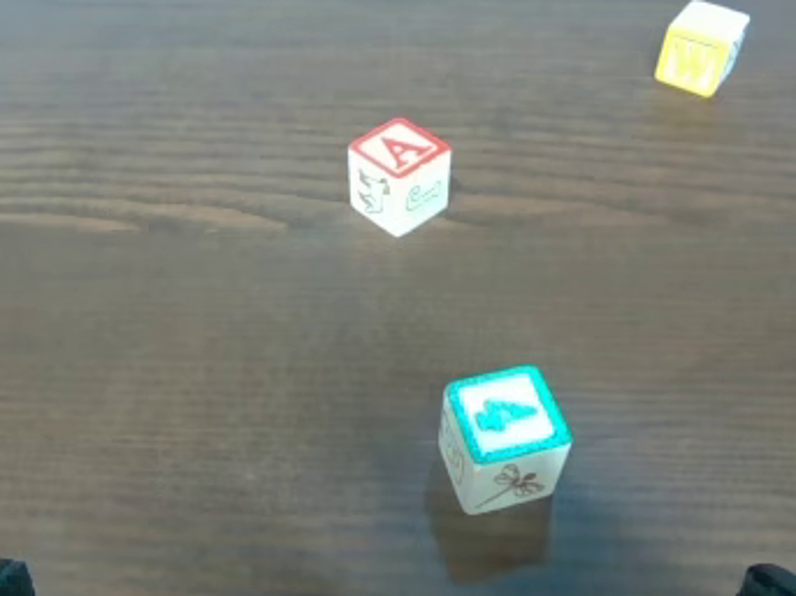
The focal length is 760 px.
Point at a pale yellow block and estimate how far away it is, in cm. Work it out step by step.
Pixel: (702, 47)
Endpoints: (664, 36), (735, 59)
Span in the image = √((735 - 664)² + (59 - 36)²) = 75 px
Real span ≈ 3.4 cm
Distance from the camera = focal length × real span / span in the image = 760 × 3.4 / 75 = 34.5 cm
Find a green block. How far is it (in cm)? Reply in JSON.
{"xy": [504, 439], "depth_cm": 21.1}
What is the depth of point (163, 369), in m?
0.265
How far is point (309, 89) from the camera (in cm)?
37.5
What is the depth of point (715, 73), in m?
0.358
